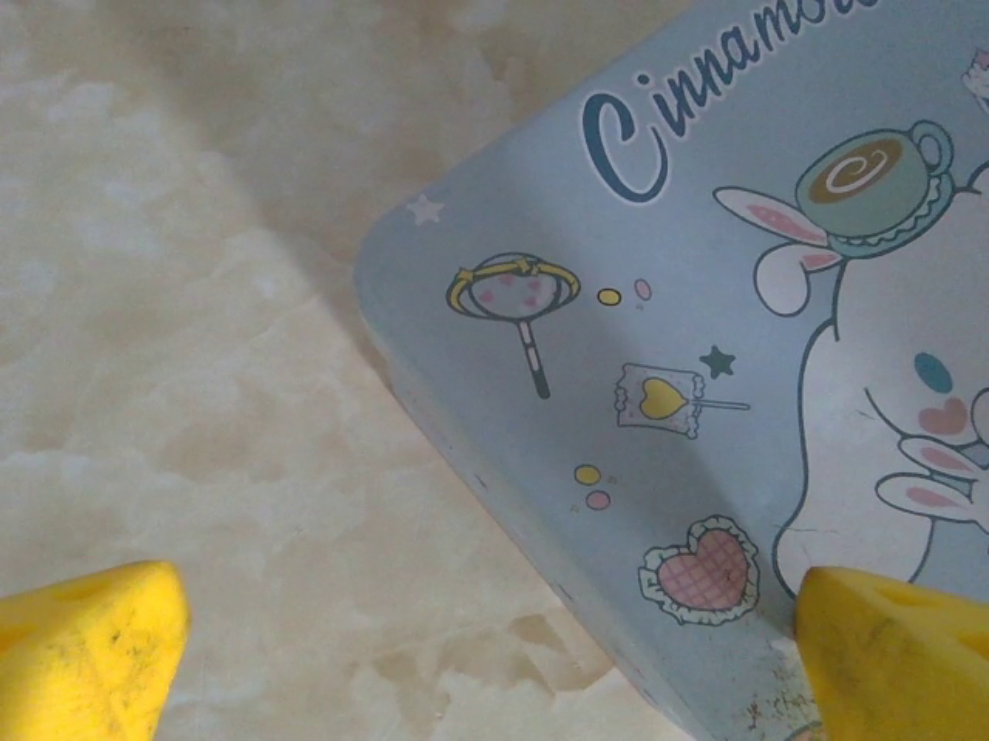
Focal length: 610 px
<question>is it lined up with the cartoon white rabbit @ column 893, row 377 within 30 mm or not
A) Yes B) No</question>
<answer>B)</answer>
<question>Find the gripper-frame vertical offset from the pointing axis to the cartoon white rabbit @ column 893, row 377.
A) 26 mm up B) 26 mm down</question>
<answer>A)</answer>
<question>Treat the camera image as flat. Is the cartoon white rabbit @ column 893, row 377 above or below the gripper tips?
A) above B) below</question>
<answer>A)</answer>
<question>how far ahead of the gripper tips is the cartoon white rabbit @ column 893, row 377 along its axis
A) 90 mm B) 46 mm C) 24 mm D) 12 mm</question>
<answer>C)</answer>
